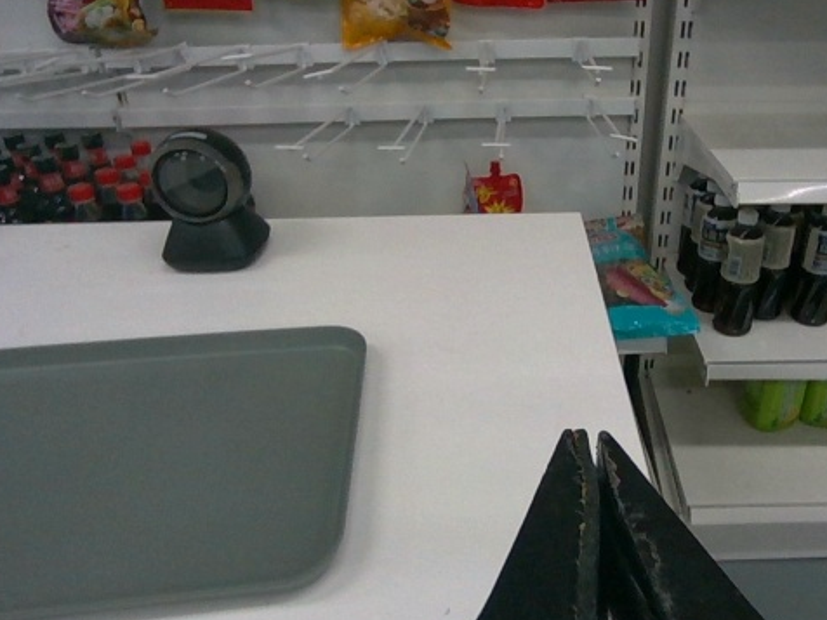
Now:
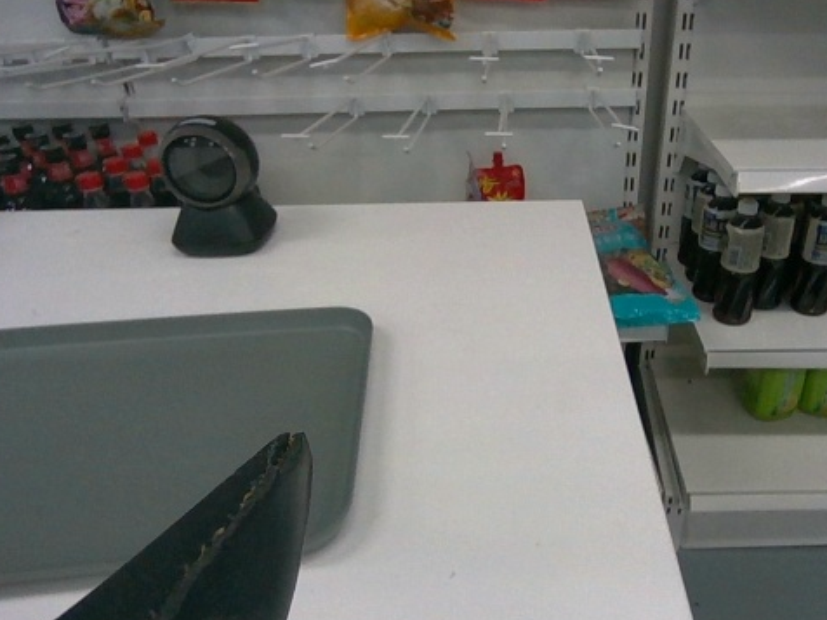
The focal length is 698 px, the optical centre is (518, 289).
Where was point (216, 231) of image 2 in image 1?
[207, 246]
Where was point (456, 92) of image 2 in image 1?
[452, 101]
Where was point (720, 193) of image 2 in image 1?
[719, 203]
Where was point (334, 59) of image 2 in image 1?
[329, 69]
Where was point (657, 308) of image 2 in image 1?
[657, 319]
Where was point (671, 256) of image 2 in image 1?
[670, 265]
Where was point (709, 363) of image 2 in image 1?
[709, 375]
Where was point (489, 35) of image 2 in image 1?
[485, 44]
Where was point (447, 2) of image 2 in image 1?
[443, 11]
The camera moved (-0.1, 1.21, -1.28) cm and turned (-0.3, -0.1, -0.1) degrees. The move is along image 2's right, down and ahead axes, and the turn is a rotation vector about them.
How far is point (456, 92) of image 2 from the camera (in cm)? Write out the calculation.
Same point in image 1: (452, 101)
Lens distortion: small
Corrected for the turn = (452, 101) rotated by (0.3, 0.1, 0.1) degrees = (453, 97)
Parallax in y = 97 - 92 = 5 px, too small to triangulate
Depth ≈ 119.6 cm
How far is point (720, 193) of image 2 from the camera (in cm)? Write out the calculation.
Same point in image 1: (719, 203)
Lens distortion: small
Corrected for the turn = (719, 203) rotated by (0.3, 0.1, 0.1) degrees = (721, 200)
Parallax in y = 200 - 193 = 7 px, too small to triangulate
Depth ≈ 112.7 cm
